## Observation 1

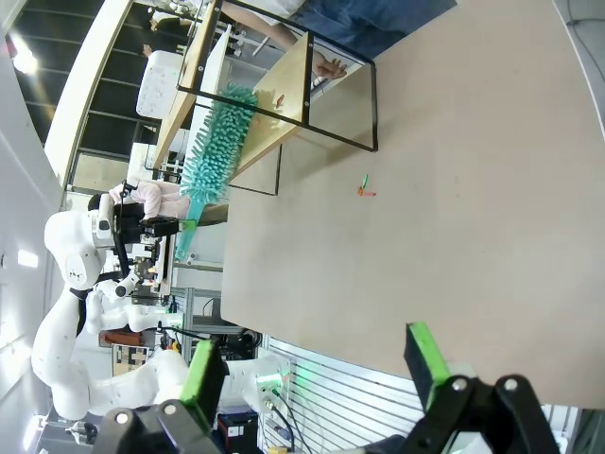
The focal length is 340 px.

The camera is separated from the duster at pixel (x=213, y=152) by 709 mm.
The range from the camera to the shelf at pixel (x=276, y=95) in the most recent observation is 619 mm.
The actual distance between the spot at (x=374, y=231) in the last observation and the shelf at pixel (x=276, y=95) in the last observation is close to 319 mm.
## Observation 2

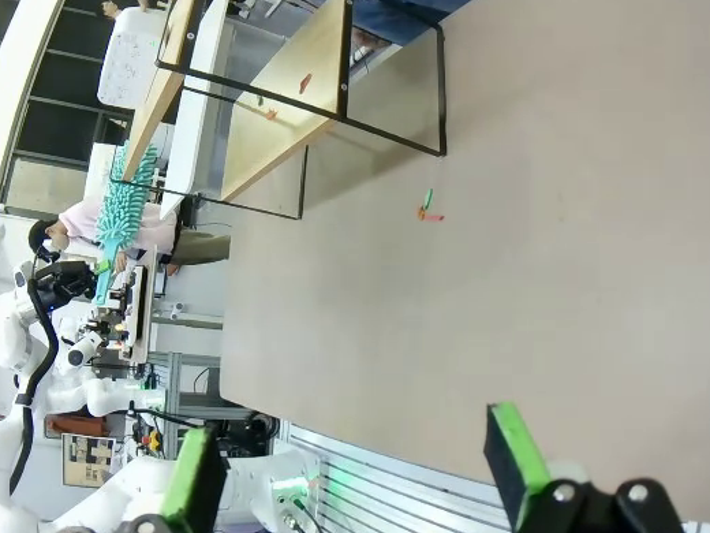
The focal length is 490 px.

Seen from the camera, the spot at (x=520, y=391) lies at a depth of 458 mm.
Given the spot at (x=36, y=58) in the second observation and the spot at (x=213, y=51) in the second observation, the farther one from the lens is the spot at (x=36, y=58) in the second observation.
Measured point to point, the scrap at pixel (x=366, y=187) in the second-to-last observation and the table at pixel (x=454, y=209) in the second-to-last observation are 202 mm apart.
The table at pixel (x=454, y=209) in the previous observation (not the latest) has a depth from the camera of 442 mm.
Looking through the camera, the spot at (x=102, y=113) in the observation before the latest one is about 5008 mm away.
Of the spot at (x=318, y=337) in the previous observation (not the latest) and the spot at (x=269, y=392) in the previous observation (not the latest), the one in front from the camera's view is the spot at (x=318, y=337) in the previous observation (not the latest).
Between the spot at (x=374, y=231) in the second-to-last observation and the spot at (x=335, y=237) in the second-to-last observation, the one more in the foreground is the spot at (x=374, y=231) in the second-to-last observation.
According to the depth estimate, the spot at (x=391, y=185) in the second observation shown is 698 mm from the camera.
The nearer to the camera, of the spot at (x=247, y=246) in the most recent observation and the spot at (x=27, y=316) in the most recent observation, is the spot at (x=27, y=316) in the most recent observation.
